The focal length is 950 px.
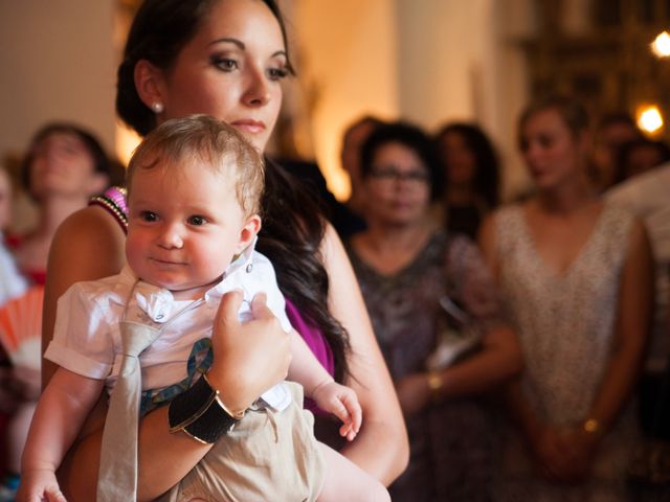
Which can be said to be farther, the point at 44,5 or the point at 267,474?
the point at 44,5

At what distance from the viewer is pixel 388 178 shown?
3811 millimetres

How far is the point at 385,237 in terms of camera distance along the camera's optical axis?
151 inches

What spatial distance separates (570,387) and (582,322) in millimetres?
269

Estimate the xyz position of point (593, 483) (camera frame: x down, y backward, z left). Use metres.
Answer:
(0.91, -3.70, -1.00)

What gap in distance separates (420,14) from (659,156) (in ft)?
26.6

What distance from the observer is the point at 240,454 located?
4.94 feet

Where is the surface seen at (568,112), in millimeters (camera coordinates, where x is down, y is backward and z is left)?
(-587, -4016, -990)

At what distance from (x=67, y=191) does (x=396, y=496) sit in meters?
1.92

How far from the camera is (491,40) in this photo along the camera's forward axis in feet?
38.6

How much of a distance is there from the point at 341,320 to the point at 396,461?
308 mm

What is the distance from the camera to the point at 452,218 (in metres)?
4.84

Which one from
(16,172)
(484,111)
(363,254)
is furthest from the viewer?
(484,111)

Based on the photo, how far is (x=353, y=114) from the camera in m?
12.7

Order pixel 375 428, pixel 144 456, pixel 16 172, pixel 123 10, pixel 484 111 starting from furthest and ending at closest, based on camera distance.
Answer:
pixel 484 111 > pixel 123 10 > pixel 16 172 > pixel 375 428 > pixel 144 456

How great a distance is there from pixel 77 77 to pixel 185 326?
17.3ft

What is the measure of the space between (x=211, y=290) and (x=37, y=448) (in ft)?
1.20

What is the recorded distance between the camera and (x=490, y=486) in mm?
3607

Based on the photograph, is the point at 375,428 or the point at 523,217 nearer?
the point at 375,428

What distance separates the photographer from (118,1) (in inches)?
285

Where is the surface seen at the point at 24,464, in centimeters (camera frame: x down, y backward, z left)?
(33, -147, 48)

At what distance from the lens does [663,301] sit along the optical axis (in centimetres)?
404

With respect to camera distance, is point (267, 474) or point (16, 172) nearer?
point (267, 474)
